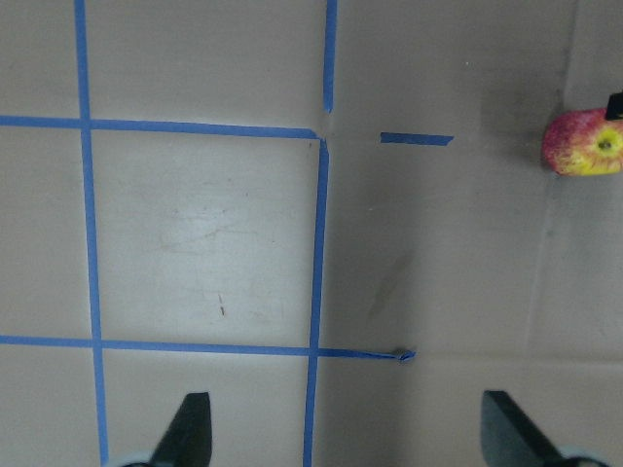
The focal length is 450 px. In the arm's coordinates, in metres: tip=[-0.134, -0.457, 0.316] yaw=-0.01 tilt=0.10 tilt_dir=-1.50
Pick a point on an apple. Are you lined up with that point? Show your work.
Apple: at (582, 143)
Where the gripper would land: (323, 227)
Error right in the image ≈ 0.232 m
Error up in the image ≈ 0.085 m
Image right, in the arm's axes = (cos(yaw), sin(yaw)) = (cos(-0.01), sin(-0.01)) = (1.000, -0.010)
Image up, in the arm's axes = (-sin(yaw), cos(yaw)) = (0.010, 1.000)
Move = error right * image right + error up * image up = 0.232 * (1.000, -0.010) + 0.085 * (0.010, 1.000) = (0.233, 0.083) m
Goal = tip + move = (-0.134, -0.457) + (0.233, 0.083) = (0.099, -0.374) m
Distance to move = sqrt(0.233^2 + 0.083^2) = 0.247 m
Lined up (within 0.02 m)? 0.247 >= 0.02, so no
